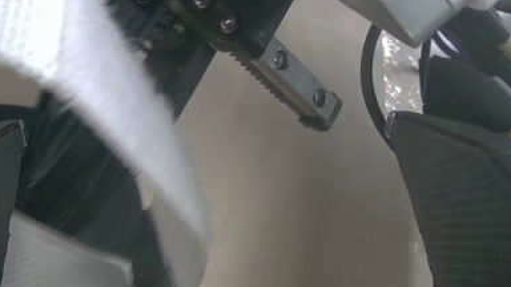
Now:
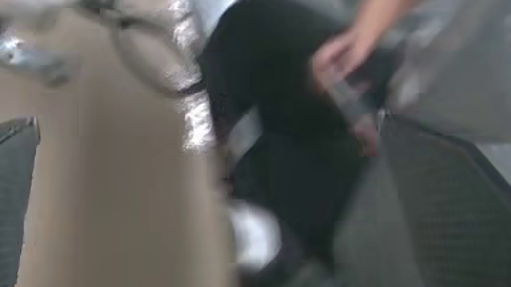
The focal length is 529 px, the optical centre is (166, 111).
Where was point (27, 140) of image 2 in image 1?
on the gripper
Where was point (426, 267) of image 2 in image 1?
on the gripper
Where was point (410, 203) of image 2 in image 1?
on the gripper
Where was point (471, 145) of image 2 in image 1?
on the gripper
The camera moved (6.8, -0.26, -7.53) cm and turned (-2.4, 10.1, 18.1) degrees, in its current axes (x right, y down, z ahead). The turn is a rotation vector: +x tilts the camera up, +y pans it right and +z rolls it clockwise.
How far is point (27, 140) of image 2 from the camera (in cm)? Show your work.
Match in image 1: it moves with the camera, so can't triangulate
Estimated depth ≈ 9.9 cm
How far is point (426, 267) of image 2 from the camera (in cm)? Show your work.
Match in image 1: it moves with the camera, so can't triangulate
Estimated depth ≈ 8.8 cm
